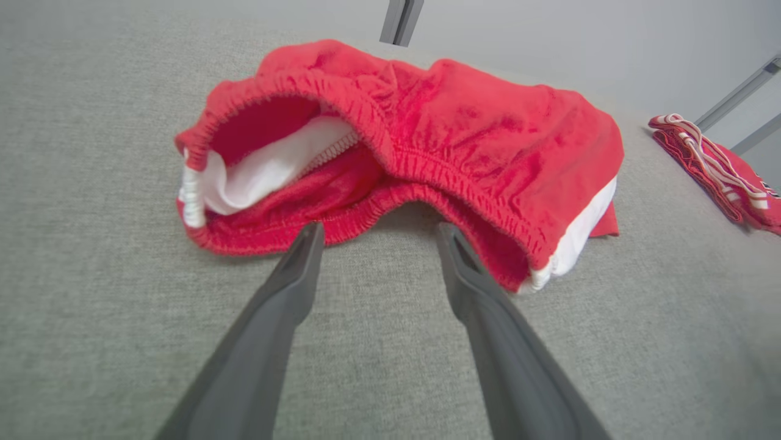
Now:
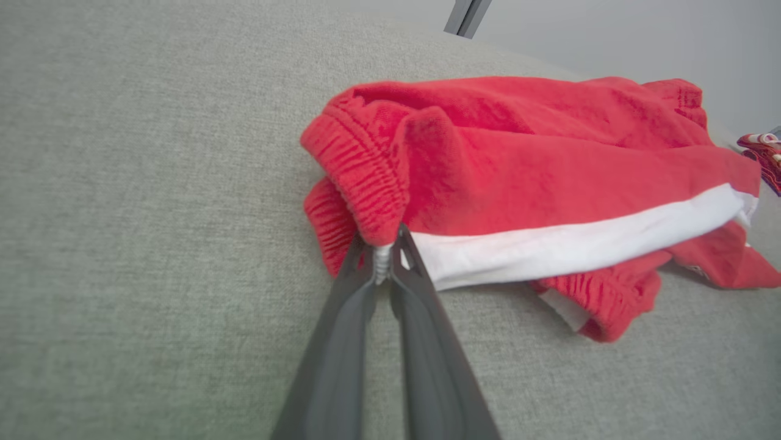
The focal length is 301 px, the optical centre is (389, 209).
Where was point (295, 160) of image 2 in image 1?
[147, 161]
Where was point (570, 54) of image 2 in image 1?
[505, 54]
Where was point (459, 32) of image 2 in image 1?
[394, 38]
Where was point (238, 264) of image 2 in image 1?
[69, 257]
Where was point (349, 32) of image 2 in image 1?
[242, 41]
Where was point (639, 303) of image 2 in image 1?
moved
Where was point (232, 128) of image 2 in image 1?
[91, 135]
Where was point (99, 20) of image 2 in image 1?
out of view
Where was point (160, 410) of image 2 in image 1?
out of view
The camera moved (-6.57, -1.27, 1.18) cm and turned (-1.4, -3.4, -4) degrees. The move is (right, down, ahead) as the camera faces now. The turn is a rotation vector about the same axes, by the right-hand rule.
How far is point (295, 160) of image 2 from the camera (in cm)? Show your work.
In image 1: (147, 161)
Lens distortion: small
Corrected for the turn = (147, 161) rotated by (1.4, 3.4, 4) degrees = (178, 140)
Parallax in x = 178 − 295 = -117 px
Pixels from centre = 178 − 389 = -211 px
Depth = (focal length × move right − pixels from centre × move ahead) / parallax = (301 × (-6.57) − (-211) × 1.18) / (-117) = (-1977.57 − (-248.98)) / (-117) = -1728.59 / (-117) = 14.8 cm
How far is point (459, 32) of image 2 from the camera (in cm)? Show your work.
In image 1: (394, 38)
Lens distortion: small
Corrected for the turn = (394, 38) rotated by (1.4, 3.4, 4) degrees = (425, 29)
Parallax in x = 425 − 459 = -34 px
Pixels from centre = 425 − 389 = 36 px
Depth = (focal length × move right − pixels from centre × move ahead) / parallax = (301 × (-6.57) − 36 × 1.18) / (-34) = (-1977.57 − 42.48) / (-34) = -2020.05 / (-34) = 59.4 cm
